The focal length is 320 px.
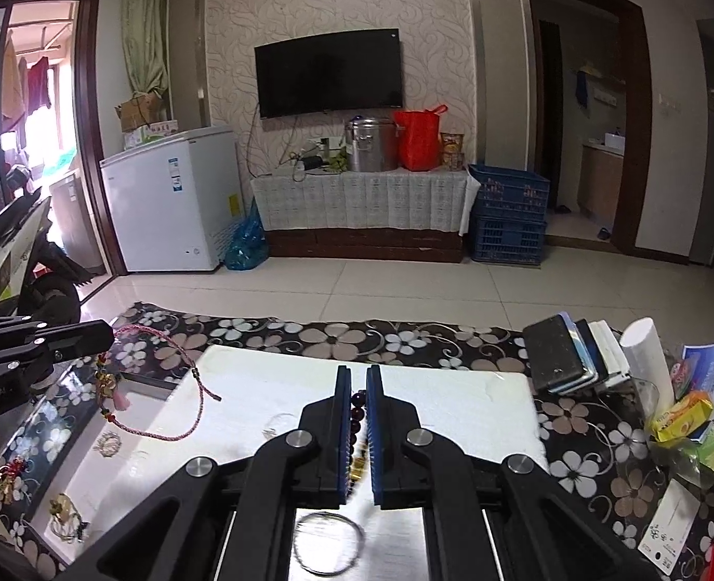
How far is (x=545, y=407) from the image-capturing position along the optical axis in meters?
0.340

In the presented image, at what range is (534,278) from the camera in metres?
1.546

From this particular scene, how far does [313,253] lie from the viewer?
1.831 m

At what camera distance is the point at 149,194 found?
1537 millimetres

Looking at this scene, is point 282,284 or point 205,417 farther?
point 282,284

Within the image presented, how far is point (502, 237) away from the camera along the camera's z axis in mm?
1626

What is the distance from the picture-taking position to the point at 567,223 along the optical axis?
2312 mm

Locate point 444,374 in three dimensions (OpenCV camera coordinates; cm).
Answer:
(8.3, 7.9, 28.8)

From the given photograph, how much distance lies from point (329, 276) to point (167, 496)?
5.216 ft

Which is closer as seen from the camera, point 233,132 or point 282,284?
point 282,284

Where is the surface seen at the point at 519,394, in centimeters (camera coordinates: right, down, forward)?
(15.0, 9.4, 25.6)

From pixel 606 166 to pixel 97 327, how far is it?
3263mm

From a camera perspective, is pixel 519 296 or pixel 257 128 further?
pixel 257 128

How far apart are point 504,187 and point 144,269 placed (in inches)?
89.48

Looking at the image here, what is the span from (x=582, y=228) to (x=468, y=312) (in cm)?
188.7

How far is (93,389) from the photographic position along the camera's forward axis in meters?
0.386

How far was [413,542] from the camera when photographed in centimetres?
15.3
